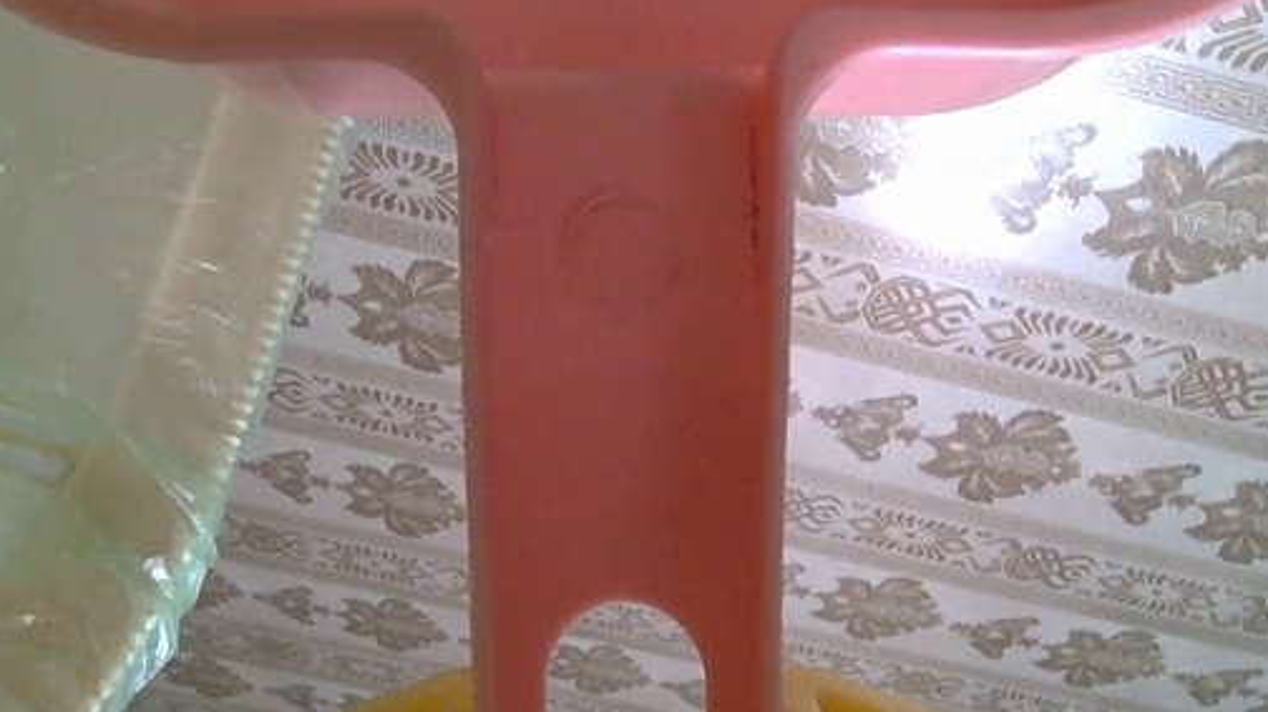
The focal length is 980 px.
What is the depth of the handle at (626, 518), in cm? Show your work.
Physical size ≈ 2.4 cm
Opposite edges: (471, 518), (778, 518)
Size in the image = 778 − 471 = 307 px
Depth = focal length × physical size / size in the image = 980 × 2.4 / 307 = 7.7 cm
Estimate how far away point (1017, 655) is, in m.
0.567
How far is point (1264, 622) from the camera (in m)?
0.515
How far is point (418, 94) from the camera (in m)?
0.081
